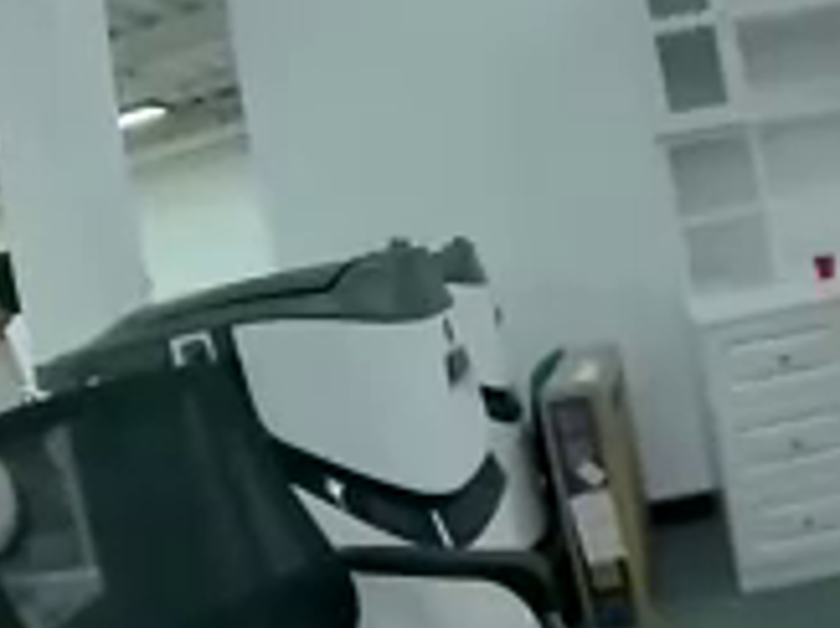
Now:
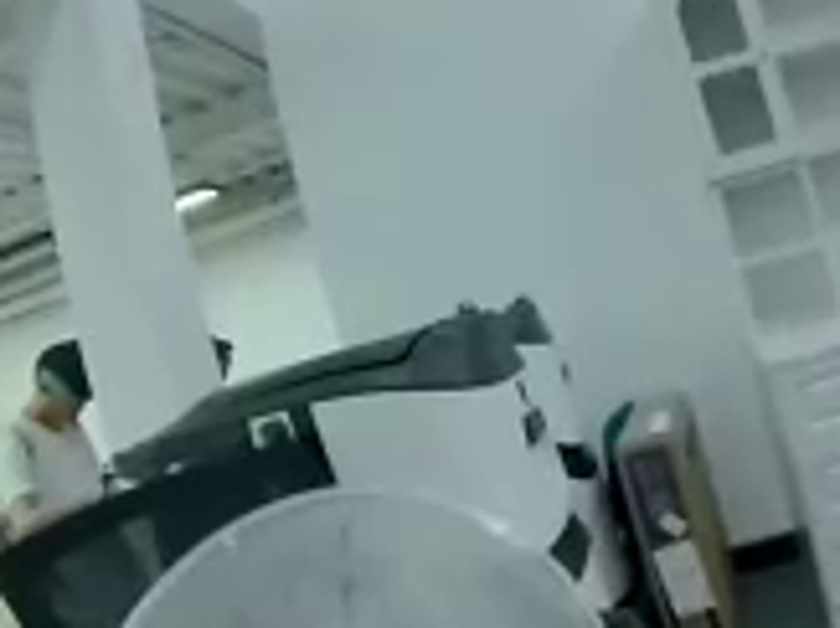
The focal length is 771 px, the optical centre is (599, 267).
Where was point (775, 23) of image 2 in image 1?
out of view
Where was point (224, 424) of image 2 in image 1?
[145, 342]
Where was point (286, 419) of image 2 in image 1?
[206, 340]
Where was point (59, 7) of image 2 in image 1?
out of view
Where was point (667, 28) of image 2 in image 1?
out of view
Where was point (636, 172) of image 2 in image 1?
[585, 123]
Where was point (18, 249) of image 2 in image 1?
out of view
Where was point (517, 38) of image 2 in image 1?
out of view
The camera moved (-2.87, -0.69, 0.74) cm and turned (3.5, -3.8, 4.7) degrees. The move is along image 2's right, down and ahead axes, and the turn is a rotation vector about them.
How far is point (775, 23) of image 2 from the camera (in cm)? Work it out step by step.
In image 1: out of view, so can't triangulate
Depth by eye ≈ 219.8 cm
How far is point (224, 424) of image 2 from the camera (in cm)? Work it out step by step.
In image 1: (145, 342)
Lens distortion: too large to triangulate
Depth by eye ≈ 113.3 cm
